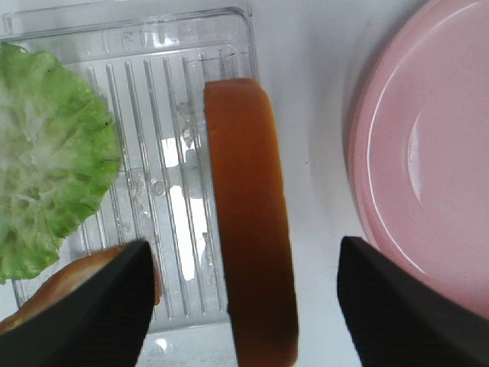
Does the end effector need a leftward or rightward shift to align with the plate at column 418, row 154? Reply in plain English. -> In the photo, the plate at column 418, row 154 is found to the right of the gripper.
how far ahead along the gripper direction is the plate at column 418, row 154
Measure in m. A rough figure will do. Reply in plain English. -> Along the tool axis, the plate at column 418, row 154 sits beyond the tool tip by 0.12 m.
What's the spacing between the jaw tips and the slice at column 248, row 186 (m)? A rough figure will do. Reply in plain English. -> The distance from the fingertips to the slice at column 248, row 186 is 0.04 m.
